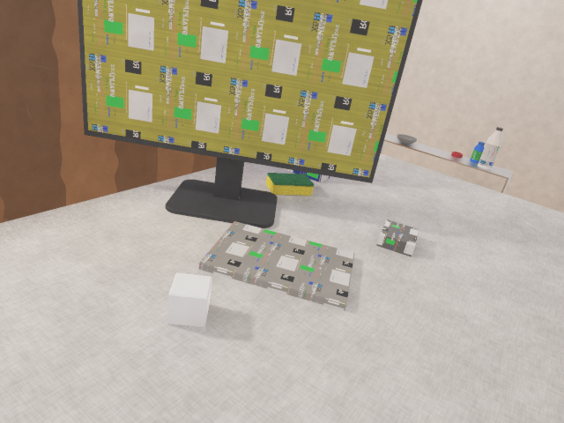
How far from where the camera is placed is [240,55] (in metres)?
0.73

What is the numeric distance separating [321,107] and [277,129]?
9.6 centimetres

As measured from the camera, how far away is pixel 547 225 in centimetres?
106.6

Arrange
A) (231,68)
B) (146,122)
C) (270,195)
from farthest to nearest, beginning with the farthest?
(270,195) → (146,122) → (231,68)

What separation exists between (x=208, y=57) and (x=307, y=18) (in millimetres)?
192

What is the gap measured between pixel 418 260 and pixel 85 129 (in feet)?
2.32

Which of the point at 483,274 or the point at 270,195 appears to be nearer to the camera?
the point at 483,274

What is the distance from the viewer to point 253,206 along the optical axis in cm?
85.2

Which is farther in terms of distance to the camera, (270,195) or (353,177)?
(270,195)

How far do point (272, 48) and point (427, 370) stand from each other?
0.58m

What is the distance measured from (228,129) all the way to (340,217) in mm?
313

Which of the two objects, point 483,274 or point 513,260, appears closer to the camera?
point 483,274

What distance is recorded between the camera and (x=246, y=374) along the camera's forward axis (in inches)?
18.27

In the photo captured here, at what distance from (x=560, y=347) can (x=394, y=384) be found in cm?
30.5

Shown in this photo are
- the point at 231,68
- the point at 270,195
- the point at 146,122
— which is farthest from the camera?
the point at 270,195

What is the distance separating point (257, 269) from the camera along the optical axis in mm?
639

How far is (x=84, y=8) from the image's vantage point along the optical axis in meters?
0.71

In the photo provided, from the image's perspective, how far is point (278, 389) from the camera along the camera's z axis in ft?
1.48

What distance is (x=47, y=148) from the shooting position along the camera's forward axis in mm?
974

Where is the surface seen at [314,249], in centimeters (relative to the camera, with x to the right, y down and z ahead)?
(5.8, 6.9, 72.4)

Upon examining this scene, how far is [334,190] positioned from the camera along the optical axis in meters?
1.04

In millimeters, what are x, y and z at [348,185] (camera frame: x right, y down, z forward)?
(181, -71, 1095)

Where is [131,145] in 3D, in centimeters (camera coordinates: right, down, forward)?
(-43.8, -19.2, 117.2)
